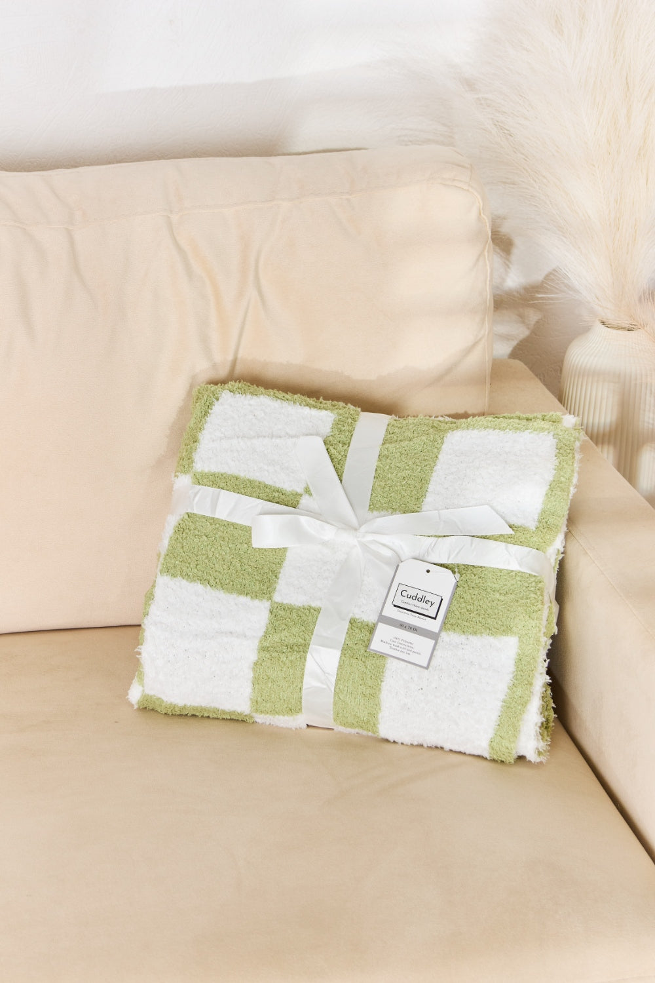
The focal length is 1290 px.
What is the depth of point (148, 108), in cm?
146.8
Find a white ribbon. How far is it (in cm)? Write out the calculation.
Position in the image: (361, 540)
Edge pixels: (176, 510), (550, 563)
Span in the image = √((550 - 176)² + (563 - 510)²) = 378 px
Physical span ≈ 35.2 cm
Depth = focal length · physical span / span in the image = 1290 · 35.2 / 378 = 120.1 cm
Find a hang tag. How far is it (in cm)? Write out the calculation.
Position in the image: (413, 613)
Edge pixels: (395, 658), (432, 563)
Span in the image = √((432 - 395)² + (658 - 563)²) = 102 px
Physical span ≈ 9.2 cm
Depth = focal length · physical span / span in the image = 1290 · 9.2 / 102 = 116.4 cm
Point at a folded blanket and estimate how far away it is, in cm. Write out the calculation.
Position in the image: (283, 591)
Edge pixels: (157, 575), (554, 567)
Span in the image = √((554 - 157)² + (575 - 567)²) = 397 px
Physical span ≈ 36.9 cm
Depth = focal length · physical span / span in the image = 1290 · 36.9 / 397 = 119.9 cm
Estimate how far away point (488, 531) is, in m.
1.185
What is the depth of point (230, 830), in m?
1.098
